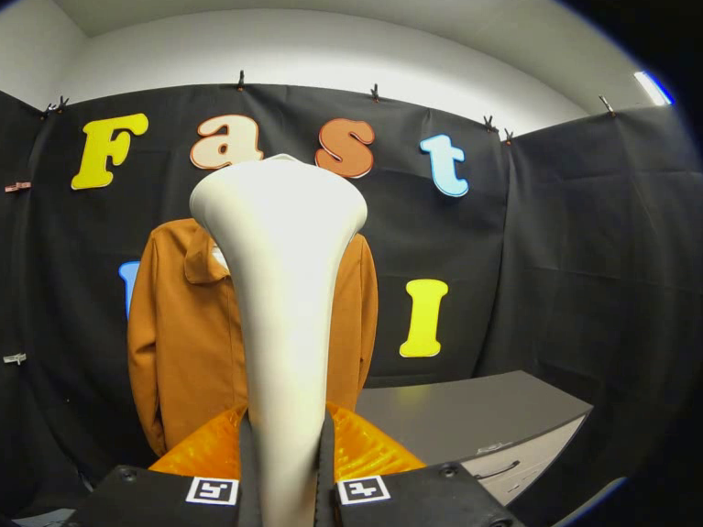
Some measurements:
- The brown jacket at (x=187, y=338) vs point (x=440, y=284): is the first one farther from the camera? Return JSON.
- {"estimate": false}
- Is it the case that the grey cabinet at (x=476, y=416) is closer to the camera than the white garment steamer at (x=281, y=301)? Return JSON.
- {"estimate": false}
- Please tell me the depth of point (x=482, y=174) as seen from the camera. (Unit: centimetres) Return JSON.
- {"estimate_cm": 108.3}
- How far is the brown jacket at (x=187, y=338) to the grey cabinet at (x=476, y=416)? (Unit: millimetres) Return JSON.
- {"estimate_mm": 553}
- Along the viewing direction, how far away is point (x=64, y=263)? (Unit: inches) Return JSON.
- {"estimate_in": 24.4}
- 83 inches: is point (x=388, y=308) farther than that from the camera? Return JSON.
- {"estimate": false}
